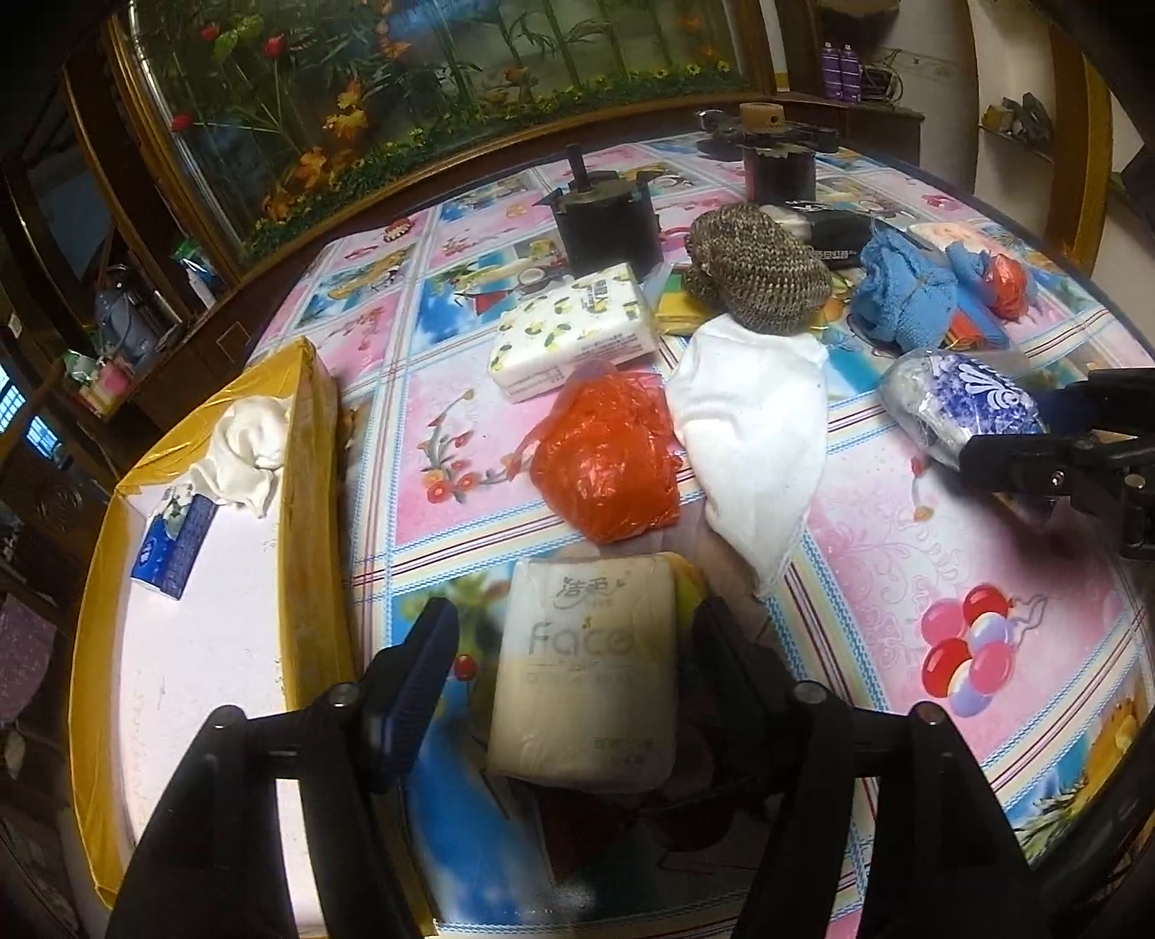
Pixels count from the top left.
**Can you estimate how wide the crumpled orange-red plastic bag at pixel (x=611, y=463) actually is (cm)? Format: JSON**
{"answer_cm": 5.3}

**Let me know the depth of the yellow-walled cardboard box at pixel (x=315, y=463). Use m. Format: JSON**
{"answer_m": 0.180}

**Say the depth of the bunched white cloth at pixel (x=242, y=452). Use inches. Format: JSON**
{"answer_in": 8.0}

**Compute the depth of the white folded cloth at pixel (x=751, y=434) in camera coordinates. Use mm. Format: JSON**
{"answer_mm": 135}

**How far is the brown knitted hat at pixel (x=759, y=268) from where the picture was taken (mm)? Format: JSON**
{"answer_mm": 135}

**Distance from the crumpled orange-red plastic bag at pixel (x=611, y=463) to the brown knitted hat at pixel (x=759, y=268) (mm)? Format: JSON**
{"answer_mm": 89}

